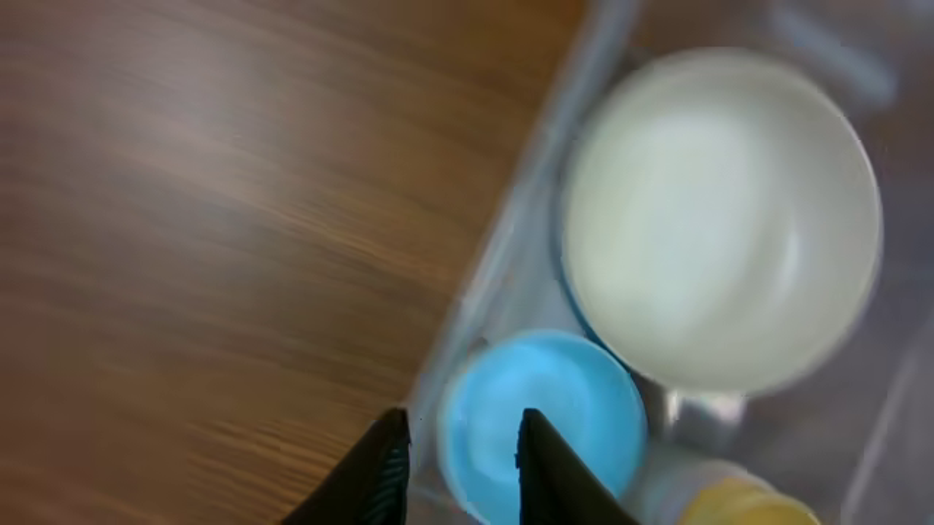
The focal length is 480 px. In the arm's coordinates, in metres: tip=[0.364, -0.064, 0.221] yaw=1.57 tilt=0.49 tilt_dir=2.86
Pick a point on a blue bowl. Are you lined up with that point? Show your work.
Blue bowl: at (546, 371)
Going straight down, the gripper lands at: (416, 315)
Error right in the picture ≈ 0.086 m
Error up in the picture ≈ -0.036 m
Picture right, in the arm's axes = (cos(yaw), sin(yaw)) = (cos(1.57), sin(1.57)) = (0.001, 1.000)
Picture up, in the arm's axes = (-sin(yaw), cos(yaw)) = (-1.000, 0.001)
Move = error right × picture right + error up × picture up = 0.086 × (0.001, 1.000) + (-0.036) × (-1.000, 0.001) = (0.036, 0.086) m
New position = tip + move = (0.364, -0.064) + (0.036, 0.086) = (0.400, 0.022) m
Distance to move = √(0.036² + 0.086²) = 0.093 m
Lined up (within 0.02 m)? 0.093 ≥ 0.02, so no
